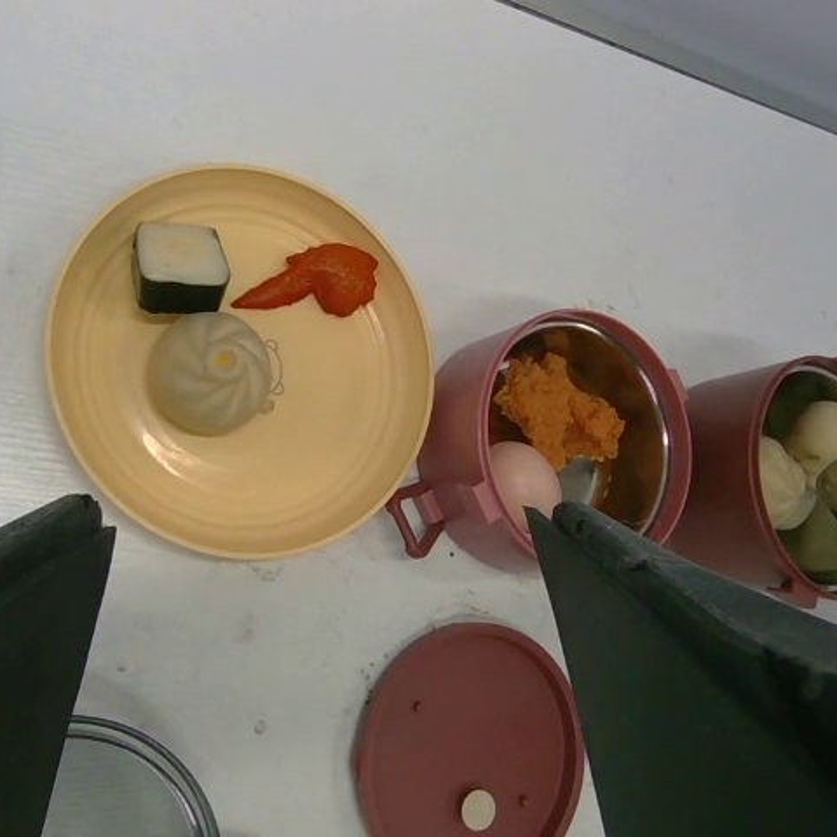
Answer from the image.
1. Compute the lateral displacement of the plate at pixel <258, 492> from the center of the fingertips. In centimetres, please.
4.3 centimetres left
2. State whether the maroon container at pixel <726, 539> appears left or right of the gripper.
Right
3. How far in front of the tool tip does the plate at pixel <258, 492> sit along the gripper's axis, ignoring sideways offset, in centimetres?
Around 13.8 centimetres
